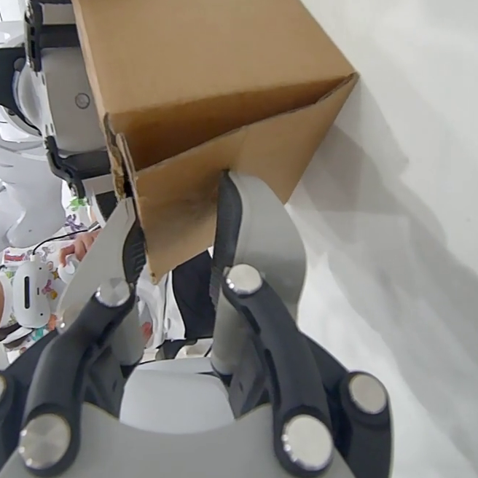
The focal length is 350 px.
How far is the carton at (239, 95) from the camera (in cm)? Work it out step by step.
True size ≈ 7.9 cm
Endpoints: (103, 130), (353, 67)
Apparent size = √((353 − 103)² + (130 − 67)²) = 258 px
Distance = focal length × true size ÷ apparent size = 350 × 7.9 ÷ 258 = 10.7 cm
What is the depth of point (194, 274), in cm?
75.9
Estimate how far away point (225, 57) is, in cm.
10.8
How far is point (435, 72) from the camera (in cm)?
7.8
